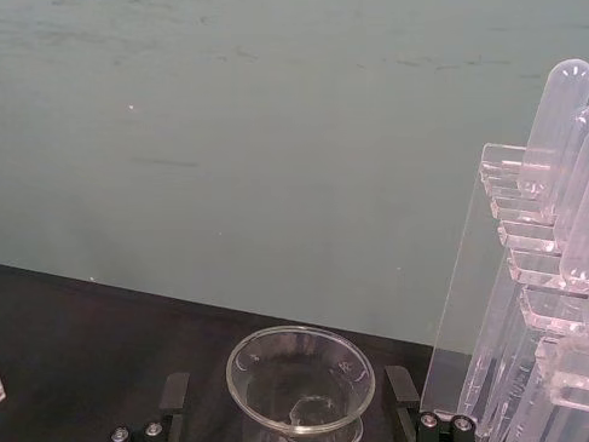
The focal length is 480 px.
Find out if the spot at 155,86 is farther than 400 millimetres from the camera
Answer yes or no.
Yes.
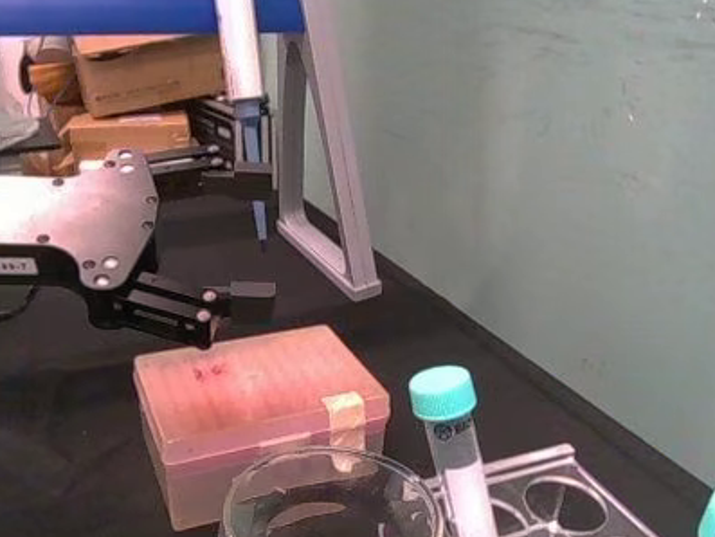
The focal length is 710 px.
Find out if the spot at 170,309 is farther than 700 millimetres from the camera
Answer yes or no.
No.
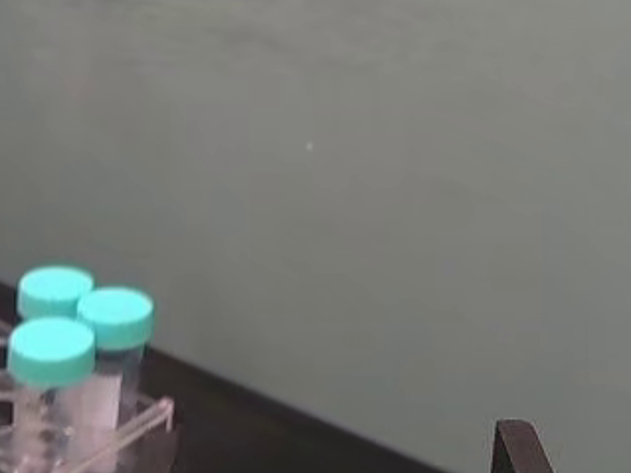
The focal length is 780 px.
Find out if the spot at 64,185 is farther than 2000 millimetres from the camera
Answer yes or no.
No.
